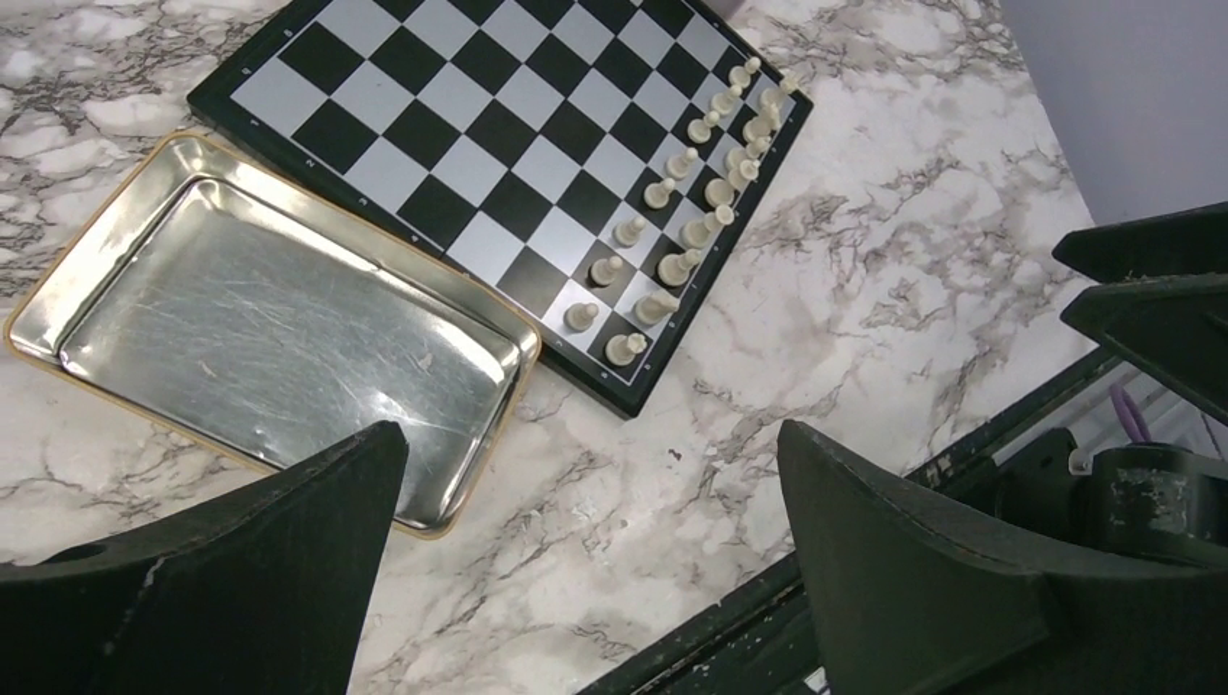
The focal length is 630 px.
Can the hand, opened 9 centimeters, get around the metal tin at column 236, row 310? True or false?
False.
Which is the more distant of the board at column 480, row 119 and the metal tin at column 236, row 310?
The board.
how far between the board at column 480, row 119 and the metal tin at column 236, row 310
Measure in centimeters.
16.6 centimeters.
